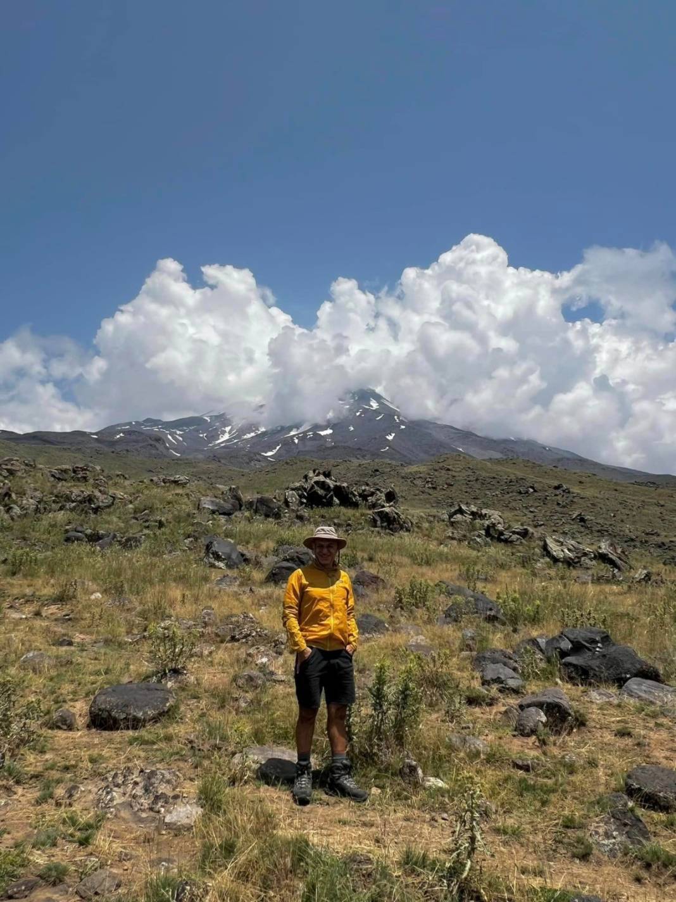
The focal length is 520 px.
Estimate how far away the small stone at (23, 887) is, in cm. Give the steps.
Opposite edges: (2, 898), (40, 880)
Physical size ≈ 25.8 cm
Apparent size = √((40 - 2)² + (898 - 880)²) = 42 px
Distance from the camera = focal length · physical size / apparent size = 520 · 25.8 / 42 = 319.4 cm
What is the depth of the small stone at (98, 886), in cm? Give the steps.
Opposite edges: (77, 895), (117, 874)
Physical size ≈ 28.0 cm
Apparent size = √((117 - 77)² + (895 - 874)²) = 45 px
Distance from the camera = focal length · physical size / apparent size = 520 · 28.0 / 45 = 323.6 cm
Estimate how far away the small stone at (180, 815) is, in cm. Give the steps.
Opposite edges: (163, 816), (201, 815)
Physical size ≈ 29.7 cm
Apparent size = √((201 - 163)² + (816 - 815)²) = 38 px
Distance from the camera = focal length · physical size / apparent size = 520 · 29.7 / 38 = 406.4 cm
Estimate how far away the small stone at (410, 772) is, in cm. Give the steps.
Opposite edges: (411, 758), (411, 785)
Physical size ≈ 24.8 cm
Apparent size = 785 - 758 = 27 px
Distance from the camera = focal length · physical size / apparent size = 520 · 24.8 / 27 = 477.6 cm
